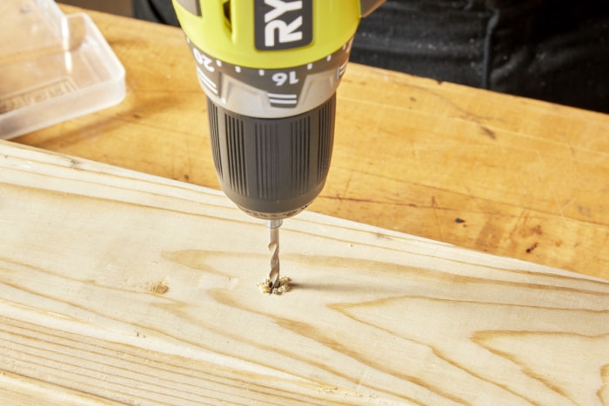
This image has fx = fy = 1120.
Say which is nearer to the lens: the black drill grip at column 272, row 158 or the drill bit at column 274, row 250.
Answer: the black drill grip
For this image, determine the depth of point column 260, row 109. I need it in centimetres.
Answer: 37 cm
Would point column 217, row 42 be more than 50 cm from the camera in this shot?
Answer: no
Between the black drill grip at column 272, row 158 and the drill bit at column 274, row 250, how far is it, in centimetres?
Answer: 7 cm
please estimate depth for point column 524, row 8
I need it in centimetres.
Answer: 63 cm
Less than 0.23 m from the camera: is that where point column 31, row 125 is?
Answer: no
